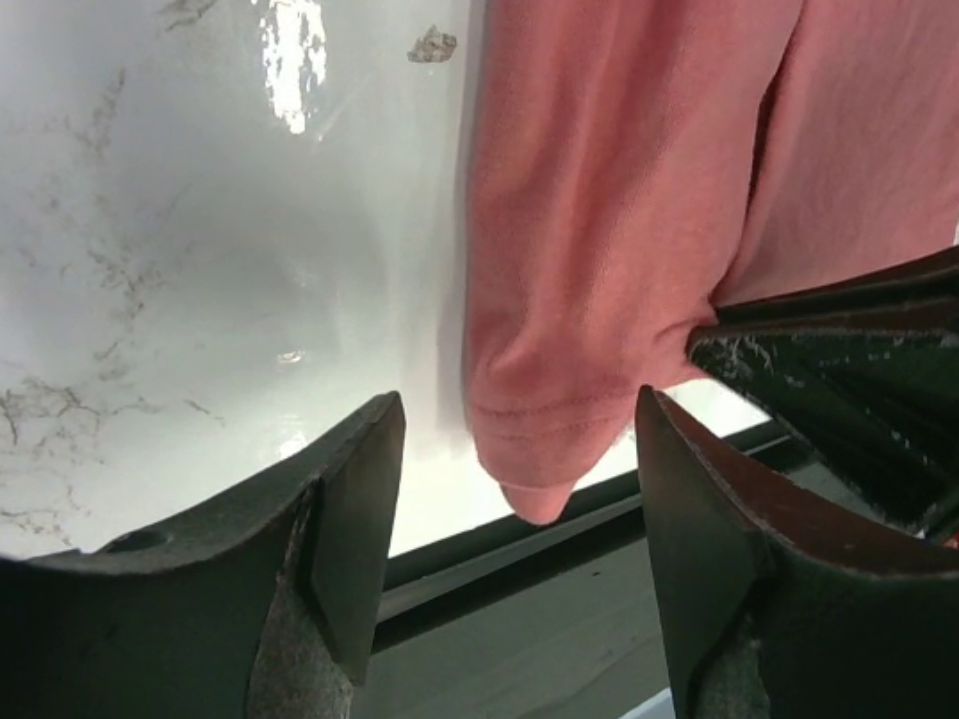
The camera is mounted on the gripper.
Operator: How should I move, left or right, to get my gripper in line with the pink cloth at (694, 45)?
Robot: I'd say right.
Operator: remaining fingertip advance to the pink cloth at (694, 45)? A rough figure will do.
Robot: 0.07 metres forward.
